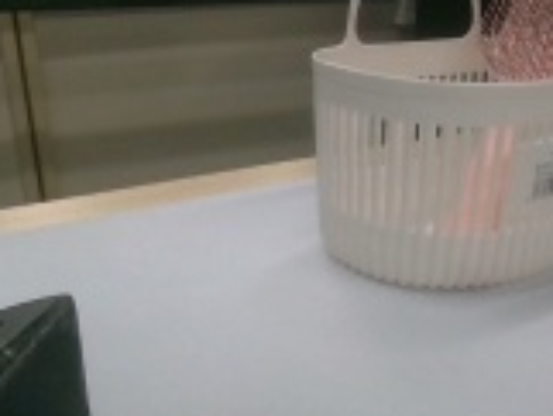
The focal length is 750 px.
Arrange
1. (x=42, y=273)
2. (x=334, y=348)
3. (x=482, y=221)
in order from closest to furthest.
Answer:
(x=334, y=348)
(x=482, y=221)
(x=42, y=273)

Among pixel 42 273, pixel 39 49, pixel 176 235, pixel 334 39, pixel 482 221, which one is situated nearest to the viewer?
pixel 482 221

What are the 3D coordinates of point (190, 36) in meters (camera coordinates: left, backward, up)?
(0.166, -1.574, 0.343)

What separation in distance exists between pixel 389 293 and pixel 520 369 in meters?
0.08

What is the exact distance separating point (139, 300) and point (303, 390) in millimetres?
104

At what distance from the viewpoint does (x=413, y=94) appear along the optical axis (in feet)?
1.03

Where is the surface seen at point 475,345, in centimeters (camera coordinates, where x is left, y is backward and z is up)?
(-8.5, -30.5, -5.8)

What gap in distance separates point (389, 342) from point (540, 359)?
0.06 metres

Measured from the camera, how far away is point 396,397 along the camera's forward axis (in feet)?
0.89

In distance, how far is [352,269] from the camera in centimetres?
37.4

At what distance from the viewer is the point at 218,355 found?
0.994ft

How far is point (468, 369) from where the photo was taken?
11.35 inches

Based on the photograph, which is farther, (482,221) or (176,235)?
(176,235)

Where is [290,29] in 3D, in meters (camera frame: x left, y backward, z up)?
(-0.036, -1.662, 0.383)

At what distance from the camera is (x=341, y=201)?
362 mm

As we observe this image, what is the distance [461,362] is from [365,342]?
0.136 ft

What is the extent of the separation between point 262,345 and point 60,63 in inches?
50.56

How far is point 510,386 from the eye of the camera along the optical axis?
0.28 meters

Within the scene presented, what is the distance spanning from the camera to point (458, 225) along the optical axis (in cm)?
33.3

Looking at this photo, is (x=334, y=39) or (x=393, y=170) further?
(x=334, y=39)

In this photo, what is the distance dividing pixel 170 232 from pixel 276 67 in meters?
1.29

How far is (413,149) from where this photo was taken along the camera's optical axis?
0.33 metres
